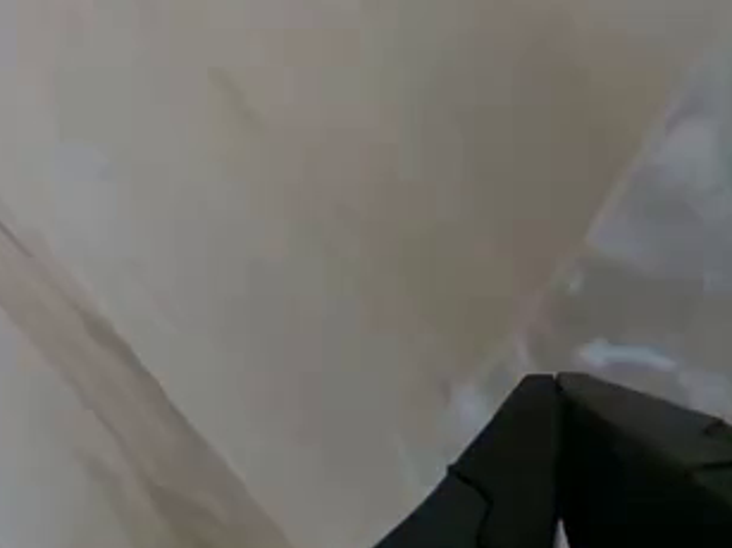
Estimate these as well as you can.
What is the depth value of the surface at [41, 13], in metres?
0.127 m
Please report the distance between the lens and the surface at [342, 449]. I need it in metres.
0.130 m
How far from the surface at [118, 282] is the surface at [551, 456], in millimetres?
83 mm
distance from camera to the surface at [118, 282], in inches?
5.2 in
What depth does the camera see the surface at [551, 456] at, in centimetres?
7.6 cm
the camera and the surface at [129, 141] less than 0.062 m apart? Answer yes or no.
no
